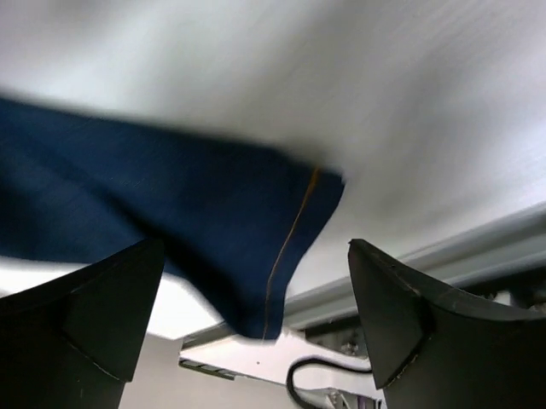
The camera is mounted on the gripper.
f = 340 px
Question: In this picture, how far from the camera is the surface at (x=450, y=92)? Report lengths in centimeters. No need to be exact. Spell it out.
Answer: ten centimetres

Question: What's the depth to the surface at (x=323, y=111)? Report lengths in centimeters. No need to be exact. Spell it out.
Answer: eleven centimetres

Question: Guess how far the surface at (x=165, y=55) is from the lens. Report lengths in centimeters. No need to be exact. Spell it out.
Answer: ten centimetres

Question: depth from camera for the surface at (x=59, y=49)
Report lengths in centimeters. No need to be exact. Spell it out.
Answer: ten centimetres

